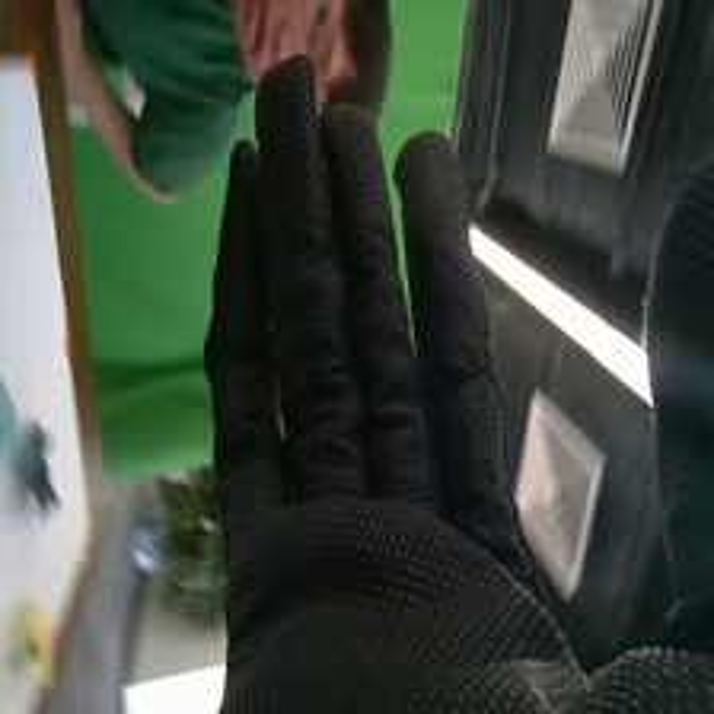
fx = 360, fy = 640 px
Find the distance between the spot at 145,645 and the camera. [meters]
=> Around 2.334 m
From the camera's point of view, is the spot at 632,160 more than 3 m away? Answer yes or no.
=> No
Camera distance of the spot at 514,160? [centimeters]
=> Around 206.5 cm
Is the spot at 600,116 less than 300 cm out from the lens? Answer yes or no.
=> Yes
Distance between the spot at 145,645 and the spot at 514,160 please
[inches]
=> Around 112.9 in
